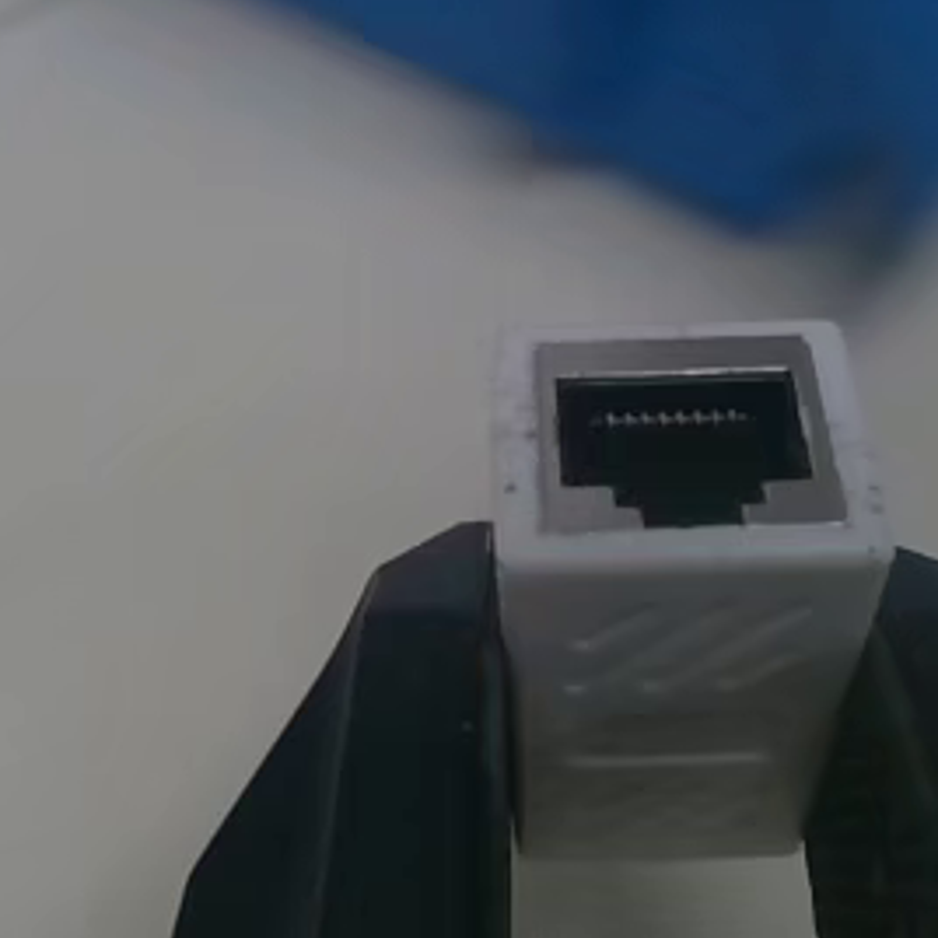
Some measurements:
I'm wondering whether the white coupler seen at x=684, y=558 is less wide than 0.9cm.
No.
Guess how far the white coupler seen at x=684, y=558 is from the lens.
~0.073m.
